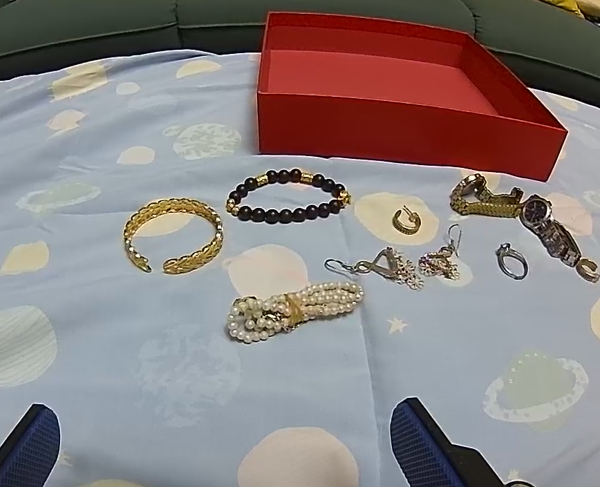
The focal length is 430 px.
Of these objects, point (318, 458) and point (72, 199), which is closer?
point (318, 458)

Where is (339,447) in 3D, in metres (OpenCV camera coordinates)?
(0.018, 0.081, 0.158)

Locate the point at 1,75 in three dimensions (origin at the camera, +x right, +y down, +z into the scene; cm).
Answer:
(-77.3, -48.6, 88.6)

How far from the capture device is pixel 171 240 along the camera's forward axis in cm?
23.7

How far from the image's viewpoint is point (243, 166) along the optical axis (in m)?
0.288

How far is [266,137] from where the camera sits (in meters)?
0.292

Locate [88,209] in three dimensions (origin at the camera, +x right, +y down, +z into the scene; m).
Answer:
(-0.136, -0.025, 0.254)

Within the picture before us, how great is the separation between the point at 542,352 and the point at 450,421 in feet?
0.237

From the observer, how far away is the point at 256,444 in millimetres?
157

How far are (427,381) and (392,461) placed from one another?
0.140ft

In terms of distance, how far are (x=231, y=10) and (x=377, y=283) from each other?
86.4 centimetres

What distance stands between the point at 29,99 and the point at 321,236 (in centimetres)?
35.9

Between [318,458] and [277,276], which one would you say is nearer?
[318,458]

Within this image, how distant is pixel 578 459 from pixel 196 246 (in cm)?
23.2

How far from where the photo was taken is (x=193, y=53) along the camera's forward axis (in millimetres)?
461

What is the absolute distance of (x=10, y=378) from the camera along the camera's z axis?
0.539ft

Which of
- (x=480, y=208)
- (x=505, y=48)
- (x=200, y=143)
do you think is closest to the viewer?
(x=480, y=208)

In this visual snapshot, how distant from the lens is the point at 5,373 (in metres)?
0.165

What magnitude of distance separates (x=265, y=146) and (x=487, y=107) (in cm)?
25.5

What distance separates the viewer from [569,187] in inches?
12.33

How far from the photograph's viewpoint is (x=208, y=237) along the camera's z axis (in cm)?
24.1

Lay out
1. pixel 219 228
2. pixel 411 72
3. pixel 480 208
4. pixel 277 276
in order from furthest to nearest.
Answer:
pixel 411 72 > pixel 480 208 > pixel 219 228 > pixel 277 276

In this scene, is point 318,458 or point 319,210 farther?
point 319,210
